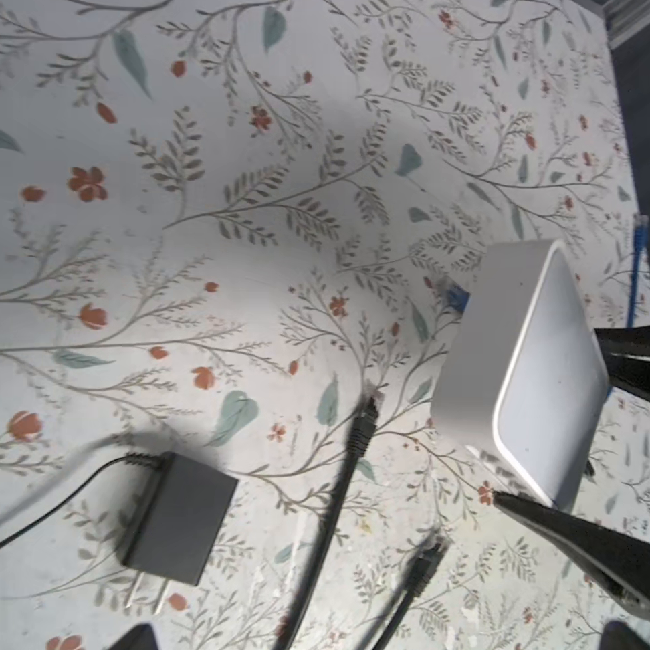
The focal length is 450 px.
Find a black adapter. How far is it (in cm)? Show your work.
Location: (169, 546)
Endpoints: (145, 507), (216, 535)
Apparent size = sqrt((216 - 145)^2 + (535 - 507)^2) = 76 px
True size ≈ 3.3 cm
Distance = focal length * true size / apparent size = 450 * 3.3 / 76 = 19.5 cm
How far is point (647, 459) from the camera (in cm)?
51.8
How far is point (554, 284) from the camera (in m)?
0.144
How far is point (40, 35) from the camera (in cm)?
21.1
